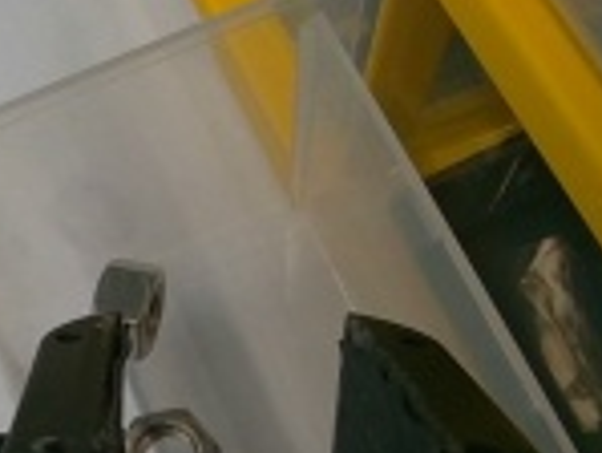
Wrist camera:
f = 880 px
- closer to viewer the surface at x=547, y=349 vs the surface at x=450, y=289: The surface at x=450, y=289.
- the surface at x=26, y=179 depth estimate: 6 in.
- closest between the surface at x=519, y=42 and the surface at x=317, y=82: The surface at x=519, y=42.
